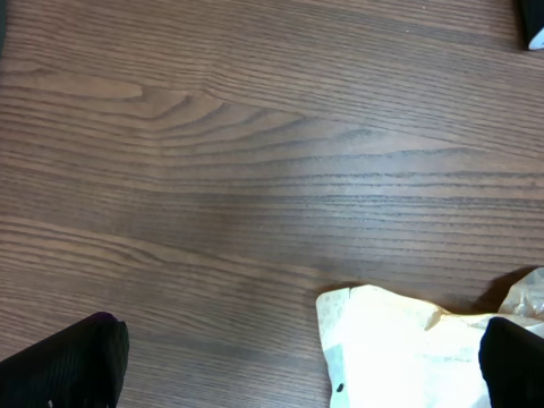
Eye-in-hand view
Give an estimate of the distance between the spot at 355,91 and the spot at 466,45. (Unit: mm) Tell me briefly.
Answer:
The 3D distance between the spot at 355,91 and the spot at 466,45 comes to 98 millimetres.
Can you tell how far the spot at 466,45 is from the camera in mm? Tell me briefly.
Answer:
The spot at 466,45 appears at a camera distance of 287 millimetres.
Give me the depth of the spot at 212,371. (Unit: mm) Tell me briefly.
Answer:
From where the picture was taken, the spot at 212,371 is about 302 millimetres away.
